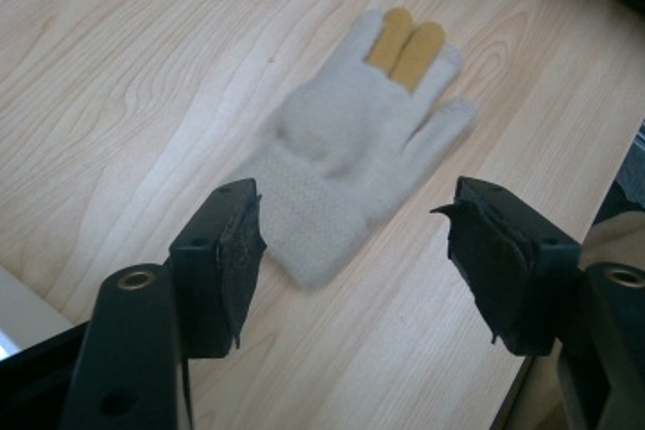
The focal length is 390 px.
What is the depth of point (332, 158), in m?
0.218
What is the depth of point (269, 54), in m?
0.257
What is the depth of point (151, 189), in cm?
22.0
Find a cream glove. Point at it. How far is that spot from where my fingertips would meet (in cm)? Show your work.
Where the fingertips would meet: pixel (347, 198), depth ≈ 10.8 cm
Cream glove: pixel (353, 146), depth ≈ 22.7 cm
Ahead = object depth - fingertip depth = 22.7 - 10.8 = 11.9 cm
Right of the fingertips ≈ 0.9 cm
Down from the fingertips ≈ -3.6 cm
Total distance = √(ahead² + right² + down²) = √(11.9² + 0.9² + (-3.6)²) = 12.5 cm
